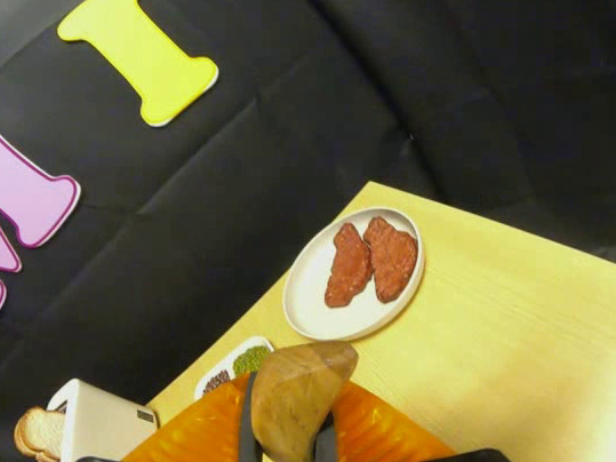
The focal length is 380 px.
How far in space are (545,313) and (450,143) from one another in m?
0.642

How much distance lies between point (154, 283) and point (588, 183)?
38.37 inches

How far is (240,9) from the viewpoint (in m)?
0.601

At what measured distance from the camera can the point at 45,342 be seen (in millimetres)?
512

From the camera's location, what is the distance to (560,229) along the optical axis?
83.3cm

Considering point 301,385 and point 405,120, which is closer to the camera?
point 301,385

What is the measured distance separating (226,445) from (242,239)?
61.8 cm

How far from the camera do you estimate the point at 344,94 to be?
0.756 metres

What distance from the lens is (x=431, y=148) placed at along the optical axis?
86.1 cm

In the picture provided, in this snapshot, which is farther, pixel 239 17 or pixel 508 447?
pixel 239 17

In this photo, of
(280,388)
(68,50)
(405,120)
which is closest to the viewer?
(280,388)

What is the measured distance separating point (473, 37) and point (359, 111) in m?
0.326

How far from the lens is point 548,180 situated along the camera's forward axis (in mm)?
749

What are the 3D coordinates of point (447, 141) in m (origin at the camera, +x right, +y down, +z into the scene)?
(0.342, -0.241, 0.821)

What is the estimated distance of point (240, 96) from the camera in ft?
2.093

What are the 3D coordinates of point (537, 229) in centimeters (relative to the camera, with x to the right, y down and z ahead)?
(64.4, 0.4, 88.1)

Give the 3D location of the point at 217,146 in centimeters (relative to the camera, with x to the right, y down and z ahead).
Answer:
(-16.3, -17.2, 63.4)

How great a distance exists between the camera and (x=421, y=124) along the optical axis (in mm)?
817

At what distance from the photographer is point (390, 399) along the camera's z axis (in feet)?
1.064

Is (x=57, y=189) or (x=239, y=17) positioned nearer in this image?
(x=57, y=189)

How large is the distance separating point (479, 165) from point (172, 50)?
0.749m

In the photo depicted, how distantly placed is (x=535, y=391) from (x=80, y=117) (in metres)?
0.726

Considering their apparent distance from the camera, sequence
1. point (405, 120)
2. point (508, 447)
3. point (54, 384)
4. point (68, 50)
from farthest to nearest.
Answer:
point (405, 120)
point (54, 384)
point (68, 50)
point (508, 447)
